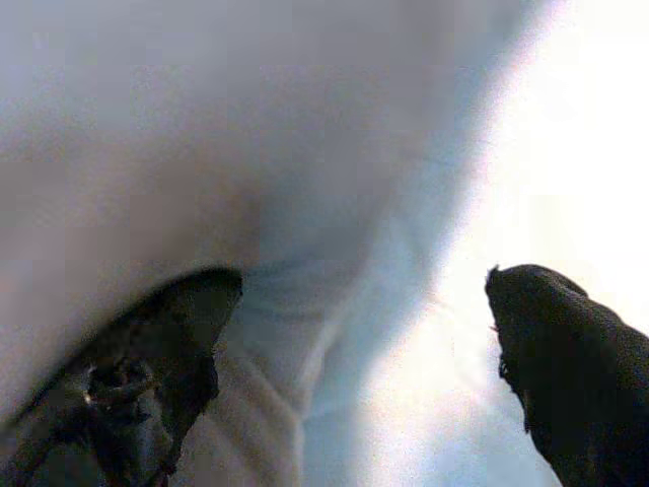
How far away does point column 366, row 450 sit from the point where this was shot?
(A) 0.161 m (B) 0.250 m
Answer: A
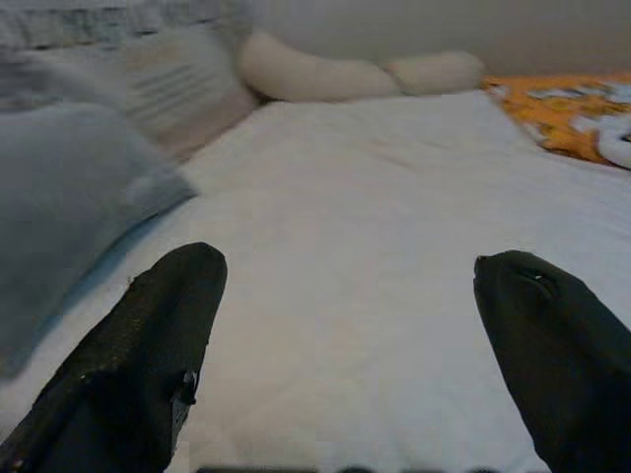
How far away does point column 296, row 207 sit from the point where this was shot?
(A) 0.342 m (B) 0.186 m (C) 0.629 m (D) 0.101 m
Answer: C
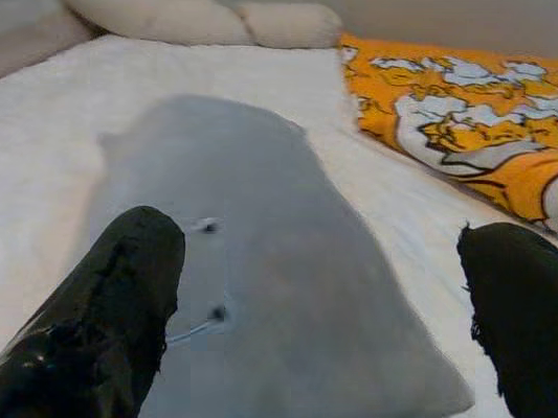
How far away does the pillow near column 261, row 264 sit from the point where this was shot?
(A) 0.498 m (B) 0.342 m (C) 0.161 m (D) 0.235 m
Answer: D
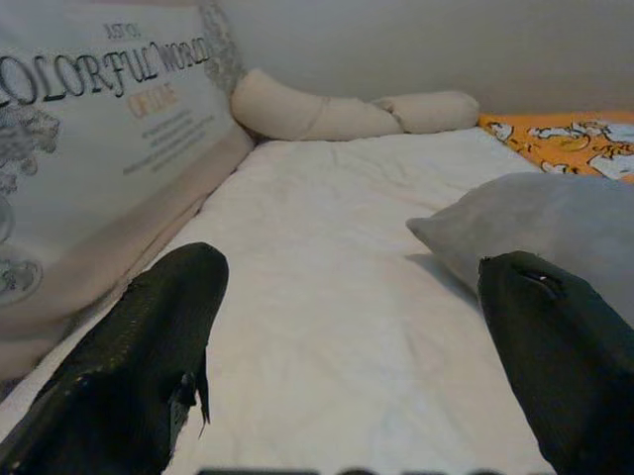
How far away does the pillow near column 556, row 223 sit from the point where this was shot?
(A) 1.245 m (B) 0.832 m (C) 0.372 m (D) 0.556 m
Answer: C
